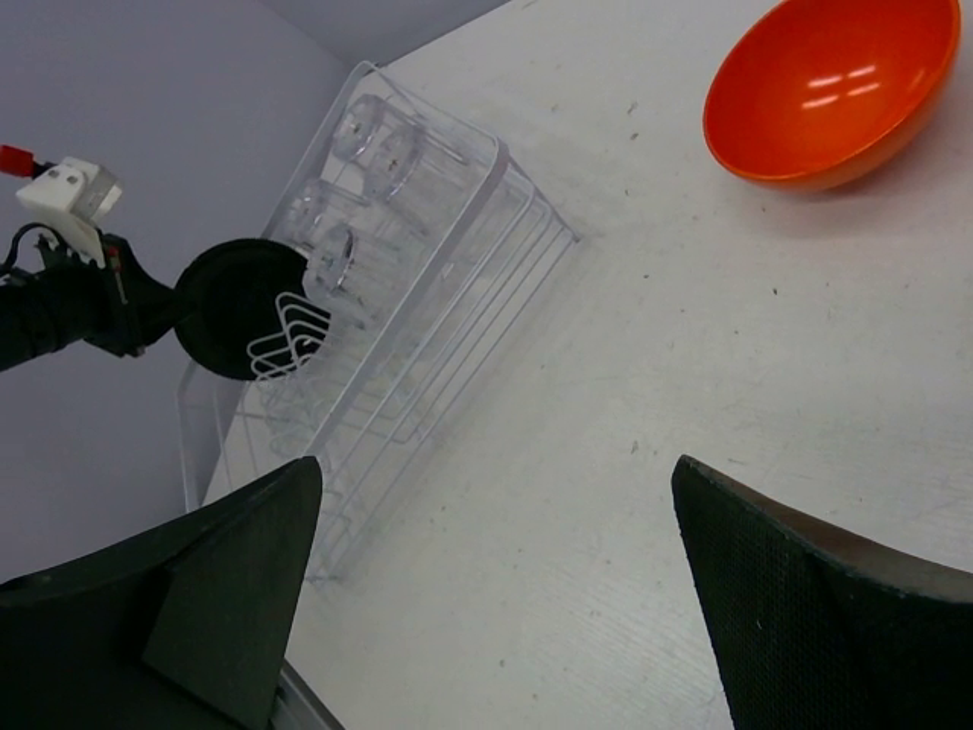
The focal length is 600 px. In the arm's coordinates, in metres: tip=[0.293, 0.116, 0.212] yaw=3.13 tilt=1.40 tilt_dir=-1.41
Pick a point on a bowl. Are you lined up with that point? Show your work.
Bowl: pixel (832, 82)
Where the gripper would land if lowered straight down: (795, 547)
Gap right in the image ≈ 0.077 m
Gap up in the image ≈ 0.222 m
Image right, in the arm's axes = (cos(yaw), sin(yaw)) = (cos(3.13), sin(3.13)) = (-1.000, 0.012)
Image up, in the arm's axes = (-sin(yaw), cos(yaw)) = (-0.012, -1.000)
Move = gap right × image right + gap up × image up = 0.077 × (-1.000, 0.012) + 0.222 × (-0.012, -1.000) = (-0.080, -0.221) m
New position = tip + move = (0.293, 0.116) + (-0.080, -0.221) = (0.213, -0.105) m
Length of the move = √((-0.080)² + (-0.221)²) = 0.235 m
Lined up (within 0.02 m)? 0.235 ≥ 0.02, so no
